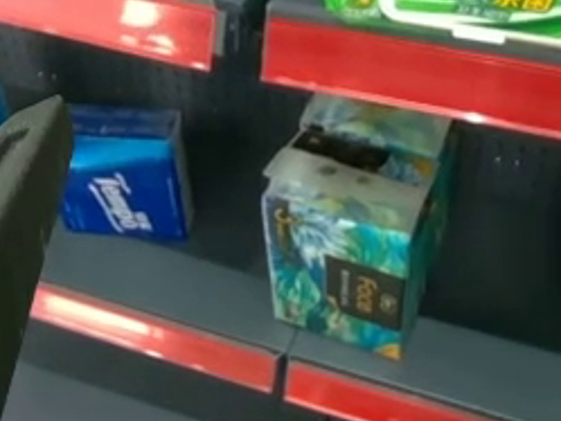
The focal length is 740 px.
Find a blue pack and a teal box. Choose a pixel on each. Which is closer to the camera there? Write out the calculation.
Blue pack: at (129, 192), depth ≈ 85.8 cm
Teal box: at (354, 201), depth ≈ 65.4 cm
Depths: 65.4 < 85.8
Closer: teal box
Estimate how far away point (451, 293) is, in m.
0.815
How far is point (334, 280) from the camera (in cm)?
71.4
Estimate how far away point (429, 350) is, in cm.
77.0
